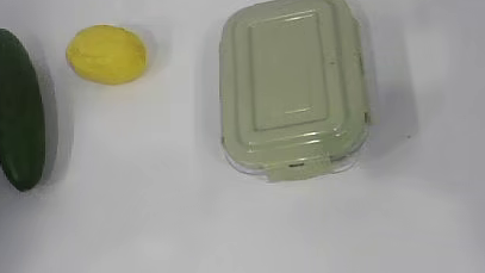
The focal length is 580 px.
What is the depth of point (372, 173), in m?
0.446
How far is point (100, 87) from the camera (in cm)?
52.5
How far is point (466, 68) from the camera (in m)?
0.463
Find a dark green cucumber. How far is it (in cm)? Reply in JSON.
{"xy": [11, 82], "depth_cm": 49.2}
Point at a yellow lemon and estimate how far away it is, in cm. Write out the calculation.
Location: (109, 55)
Endpoints: (67, 54), (145, 54)
Size in pixels = 145 - 67 = 78 px
Physical size ≈ 6.5 cm
Distance = focal length * physical size / size in pixels = 580 * 6.5 / 78 = 48.3 cm
